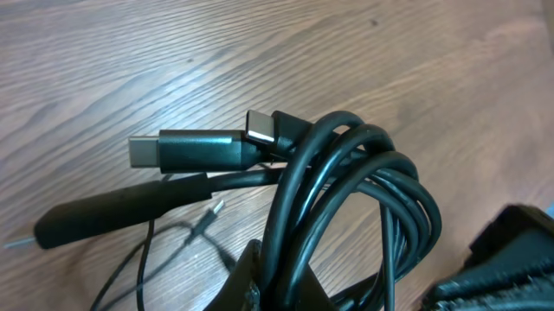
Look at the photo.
Identify the one closer to the camera: the spot at pixel (538, 153) or the spot at pixel (468, 190). That would be the spot at pixel (468, 190).
Estimate the distance from the camera to the spot at pixel (164, 230). Use cm. Roughly is fine. Estimated at 30 cm.
Is the spot at pixel (256, 295) out past 3.2 cm from the camera? Answer yes or no. yes
What depth would a depth sensor at the camera report for the spot at pixel (164, 284) (cm)? Roughly is fine. 30 cm or so.
Next, the distance between the spot at pixel (397, 296) and the spot at pixel (158, 89). Use cm. Roughly is fine. Roughly 46 cm.
What's the distance from my viewpoint to the spot at pixel (158, 89) (cm)? Roughly is fine. The camera is 30 cm from the spot at pixel (158, 89).
For the log: distance between the spot at pixel (164, 284) and the spot at pixel (468, 190) (cm)? Roughly is fine. Around 53 cm.
How far into the scene is the spot at pixel (397, 296), counting from the camera (cm)? Roughly is fine. Somewhere near 44 cm.
